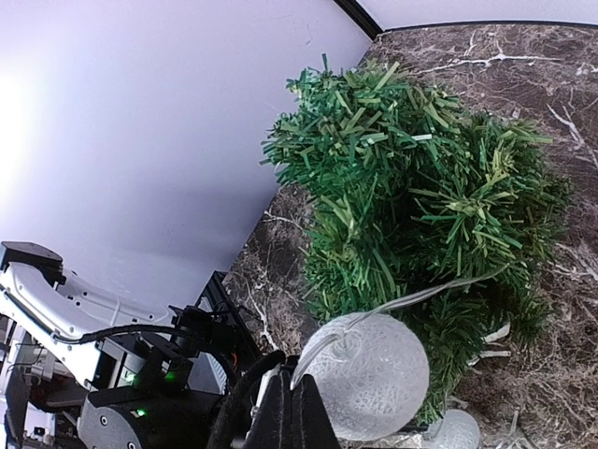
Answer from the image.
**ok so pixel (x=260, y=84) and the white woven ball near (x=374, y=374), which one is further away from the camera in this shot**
Pixel (x=260, y=84) is farther.

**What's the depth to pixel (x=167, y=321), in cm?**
I'd say 46.0 centimeters.

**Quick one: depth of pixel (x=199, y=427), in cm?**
Estimated at 18.4 centimeters.

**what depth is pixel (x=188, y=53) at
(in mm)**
It's about 554 millimeters away.

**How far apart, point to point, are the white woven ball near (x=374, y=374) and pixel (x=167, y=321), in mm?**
Around 438 millimeters.

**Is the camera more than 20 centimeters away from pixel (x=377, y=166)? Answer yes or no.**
No

